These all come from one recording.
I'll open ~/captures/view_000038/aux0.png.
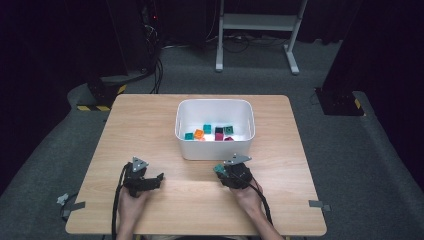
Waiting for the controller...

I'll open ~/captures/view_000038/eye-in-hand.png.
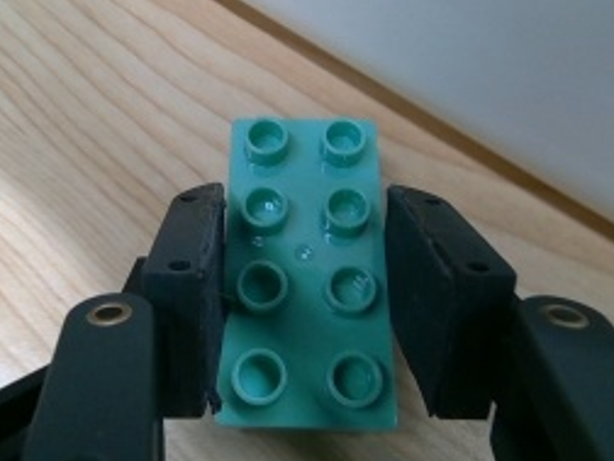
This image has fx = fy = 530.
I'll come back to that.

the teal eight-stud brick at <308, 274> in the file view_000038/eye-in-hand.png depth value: 10cm.
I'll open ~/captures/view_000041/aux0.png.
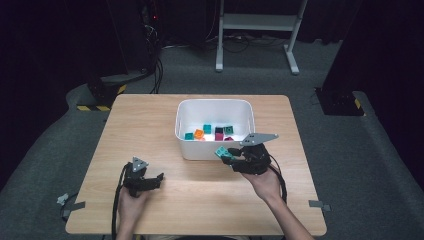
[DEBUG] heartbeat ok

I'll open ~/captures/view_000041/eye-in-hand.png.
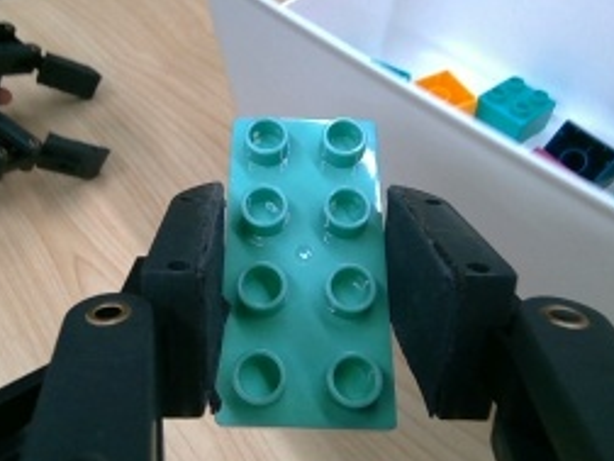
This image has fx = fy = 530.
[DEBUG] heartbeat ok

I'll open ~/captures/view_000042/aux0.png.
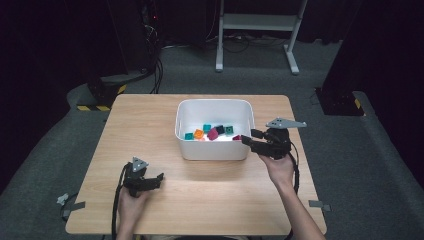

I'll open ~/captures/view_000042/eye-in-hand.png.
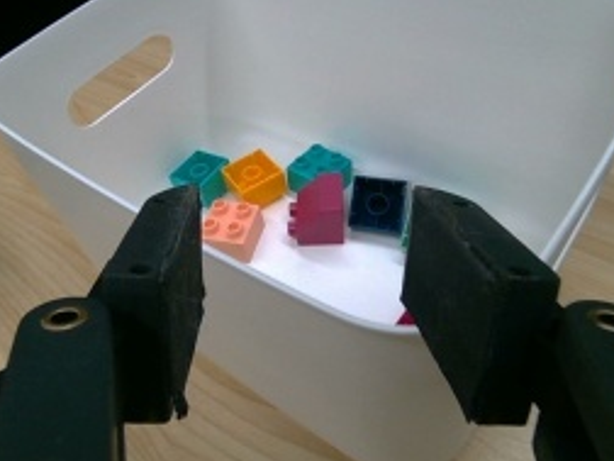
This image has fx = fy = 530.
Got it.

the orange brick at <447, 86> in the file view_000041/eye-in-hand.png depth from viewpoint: 31cm.
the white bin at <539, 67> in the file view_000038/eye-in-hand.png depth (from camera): 10cm.
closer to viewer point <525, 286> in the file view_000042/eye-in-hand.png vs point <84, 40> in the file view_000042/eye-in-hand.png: Point <525, 286> in the file view_000042/eye-in-hand.png.
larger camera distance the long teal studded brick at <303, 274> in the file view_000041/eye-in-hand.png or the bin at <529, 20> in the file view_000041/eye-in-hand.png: The bin.
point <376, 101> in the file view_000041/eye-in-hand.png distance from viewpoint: 16cm.
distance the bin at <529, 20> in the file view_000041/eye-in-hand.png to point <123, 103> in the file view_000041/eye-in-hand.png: 27cm.
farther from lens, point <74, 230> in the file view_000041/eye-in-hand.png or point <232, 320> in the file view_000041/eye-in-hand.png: Point <74, 230> in the file view_000041/eye-in-hand.png.
